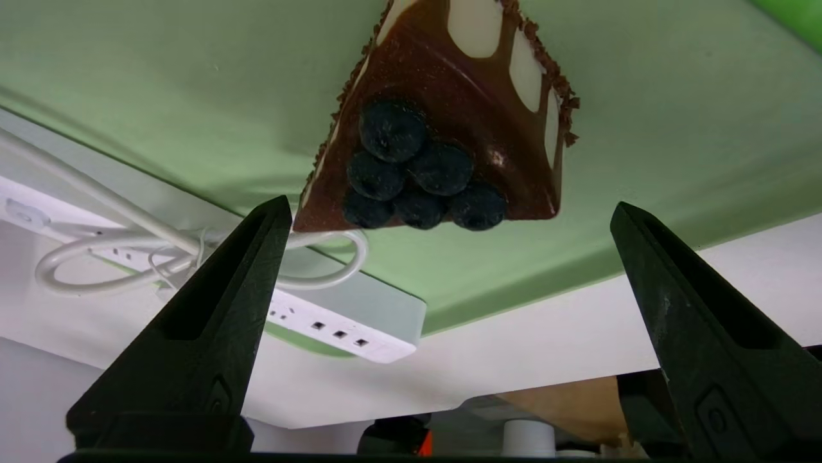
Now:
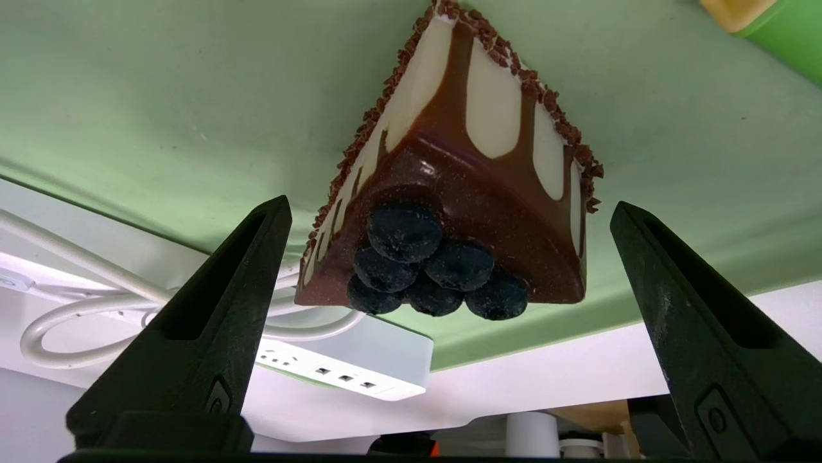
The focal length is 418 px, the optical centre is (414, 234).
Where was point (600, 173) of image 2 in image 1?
[577, 105]
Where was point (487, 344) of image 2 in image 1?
[477, 305]
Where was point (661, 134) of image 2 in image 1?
[634, 70]
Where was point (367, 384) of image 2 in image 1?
[361, 342]
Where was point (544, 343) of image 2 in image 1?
[532, 300]
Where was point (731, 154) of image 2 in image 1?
[700, 92]
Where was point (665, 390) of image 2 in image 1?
[652, 362]
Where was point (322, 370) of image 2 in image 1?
[318, 325]
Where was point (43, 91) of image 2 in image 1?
[70, 27]
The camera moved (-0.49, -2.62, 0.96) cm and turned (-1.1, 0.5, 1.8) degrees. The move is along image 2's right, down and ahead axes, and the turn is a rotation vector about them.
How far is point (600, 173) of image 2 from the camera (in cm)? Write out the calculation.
In image 1: (577, 105)
Lens distortion: small
Without the rotation = (577, 105) rotated by (1.1, -0.5, -1.8) degrees = (570, 92)
Shift in y = 92 - 173 = -81 px
Pixels from centre = 92 - 234 = -142 px
Depth = (focal length × move down - pixels from centre × move ahead) / shift = (418 × (-2.62) - (-142) × 0.96) / (-81) = (-1095.16 - (-136.32)) / (-81) = -958.84 / (-81) = 11.8 cm
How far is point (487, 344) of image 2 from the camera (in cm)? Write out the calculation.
In image 1: (477, 305)
Lens distortion: small
Without the rotation = (477, 305) rotated by (1.1, -0.5, -1.8) degrees = (475, 295)
Shift in y = 295 - 344 = -49 px
Pixels from centre = 295 - 234 = 61 px
Depth = (focal length × move down - pixels from centre × move ahead) / shift = (418 × (-2.62) - 61 × 0.96) / (-49) = (-1095.16 - 58.56) / (-49) = -1153.72 / (-49) = 23.5 cm
